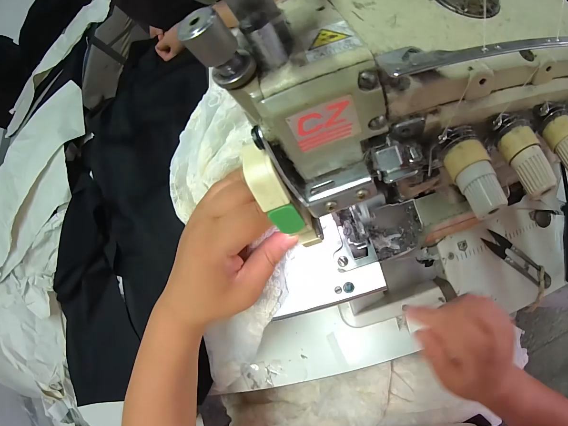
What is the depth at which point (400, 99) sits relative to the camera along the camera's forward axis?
10.2 cm

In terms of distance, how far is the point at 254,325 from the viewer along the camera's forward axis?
0.227 meters

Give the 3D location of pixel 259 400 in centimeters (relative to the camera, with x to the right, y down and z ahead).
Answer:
(-4.6, 28.7, 38.4)

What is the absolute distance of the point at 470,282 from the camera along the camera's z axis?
25.1cm

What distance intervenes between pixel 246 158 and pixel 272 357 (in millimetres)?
261

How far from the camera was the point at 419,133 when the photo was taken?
121 mm

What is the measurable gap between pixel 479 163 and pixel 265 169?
95 millimetres

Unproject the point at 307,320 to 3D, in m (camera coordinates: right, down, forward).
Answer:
(0.025, 0.117, 0.303)

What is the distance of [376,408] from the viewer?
0.301 meters

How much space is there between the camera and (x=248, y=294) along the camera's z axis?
7.63 inches

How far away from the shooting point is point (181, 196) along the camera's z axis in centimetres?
26.0

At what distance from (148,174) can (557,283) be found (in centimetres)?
52.5

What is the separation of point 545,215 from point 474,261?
0.369 feet

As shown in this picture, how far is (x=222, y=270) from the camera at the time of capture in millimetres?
183

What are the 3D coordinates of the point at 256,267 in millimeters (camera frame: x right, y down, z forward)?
(-19, 37, 199)

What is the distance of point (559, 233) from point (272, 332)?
35.8cm

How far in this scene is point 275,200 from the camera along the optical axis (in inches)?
5.01
